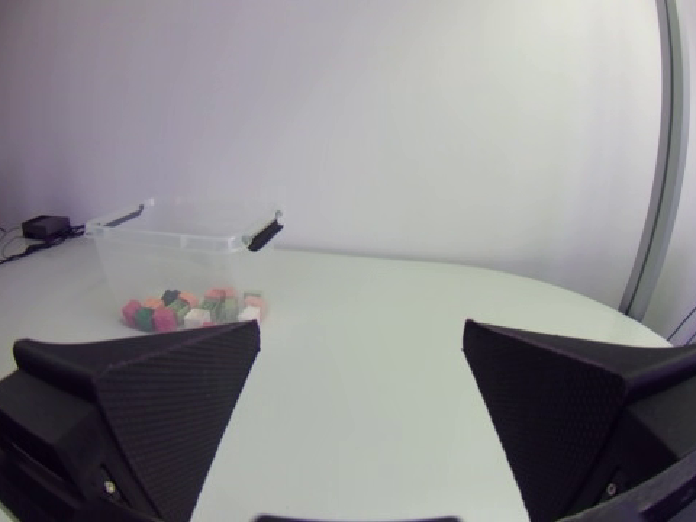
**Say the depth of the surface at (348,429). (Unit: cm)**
The range from the camera to the surface at (348,429) is 32.5 cm.

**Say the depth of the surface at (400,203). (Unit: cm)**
The range from the camera to the surface at (400,203) is 73.8 cm.

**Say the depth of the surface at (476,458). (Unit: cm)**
The range from the camera to the surface at (476,458) is 27.8 cm.

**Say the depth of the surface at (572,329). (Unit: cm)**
The range from the camera to the surface at (572,329) is 48.6 cm.

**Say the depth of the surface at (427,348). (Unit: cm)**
The range from the camera to the surface at (427,348) is 46.2 cm.

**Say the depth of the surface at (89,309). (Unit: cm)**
The range from the camera to the surface at (89,309) is 47.7 cm.

